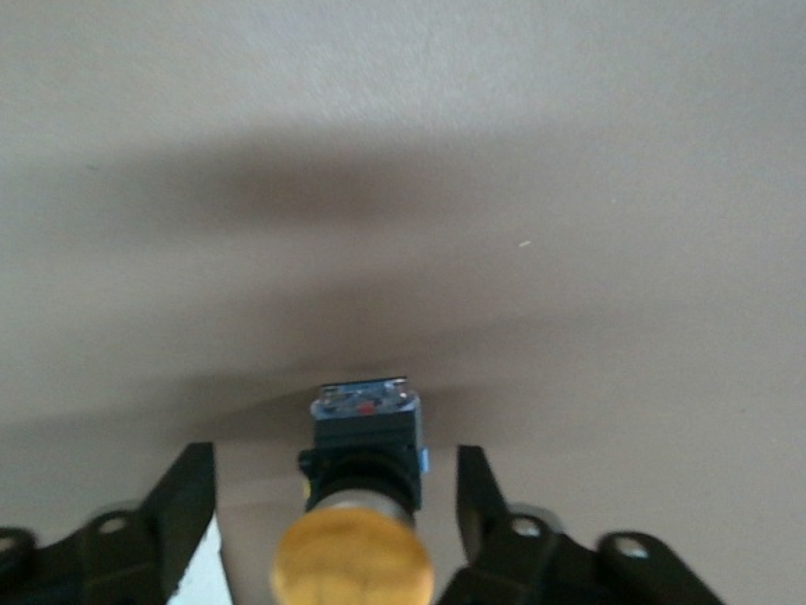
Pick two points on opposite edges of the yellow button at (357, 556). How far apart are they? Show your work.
Physical span: about 3.6 cm
Edges: (275, 556), (427, 556)
Span in the image = 427 - 275 = 152 px
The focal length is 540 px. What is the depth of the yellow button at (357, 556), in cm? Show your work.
Distance from the camera = focal length * physical span / span in the image = 540 * 3.6 / 152 = 12.8 cm
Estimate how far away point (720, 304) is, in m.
0.193
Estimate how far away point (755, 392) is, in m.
0.203
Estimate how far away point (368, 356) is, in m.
0.192
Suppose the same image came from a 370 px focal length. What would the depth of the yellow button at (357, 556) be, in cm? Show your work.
Distance from the camera = focal length * physical span / span in the image = 370 * 3.6 / 152 = 8.8 cm
